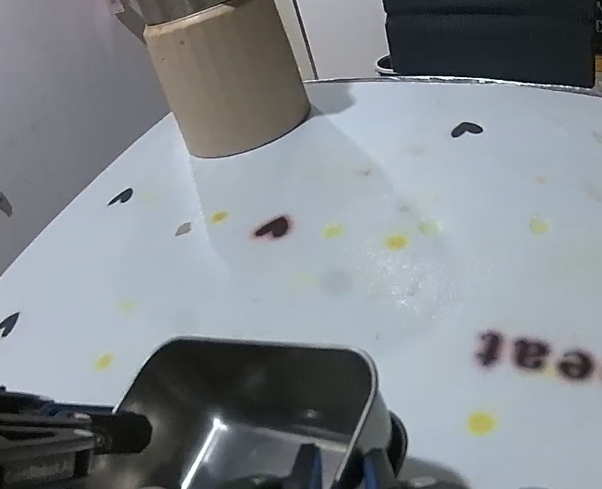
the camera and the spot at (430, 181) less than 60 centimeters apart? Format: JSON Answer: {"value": true}
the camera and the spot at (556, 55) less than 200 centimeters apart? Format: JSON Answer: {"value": true}
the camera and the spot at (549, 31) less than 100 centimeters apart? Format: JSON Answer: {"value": true}
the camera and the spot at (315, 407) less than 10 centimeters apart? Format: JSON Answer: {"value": false}
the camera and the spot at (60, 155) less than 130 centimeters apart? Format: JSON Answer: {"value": true}
